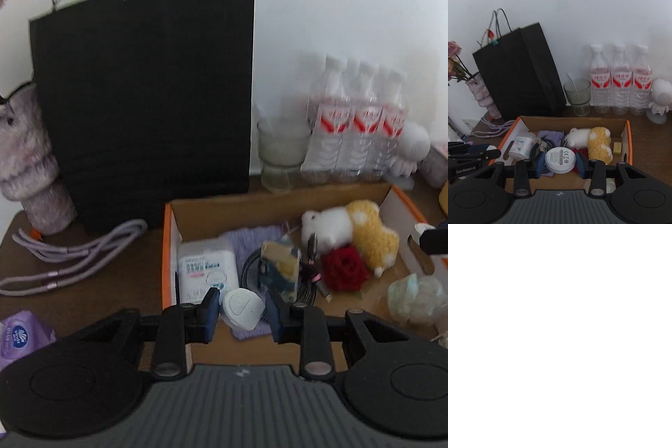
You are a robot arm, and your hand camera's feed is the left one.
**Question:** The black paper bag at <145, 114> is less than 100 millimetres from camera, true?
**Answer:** no

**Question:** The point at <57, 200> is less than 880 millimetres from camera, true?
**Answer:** yes

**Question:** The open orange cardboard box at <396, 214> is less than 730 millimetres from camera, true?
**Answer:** yes

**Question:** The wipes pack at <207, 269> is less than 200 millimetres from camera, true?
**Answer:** no

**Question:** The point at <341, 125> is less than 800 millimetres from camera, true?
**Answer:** yes

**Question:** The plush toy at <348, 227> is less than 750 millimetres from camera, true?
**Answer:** yes

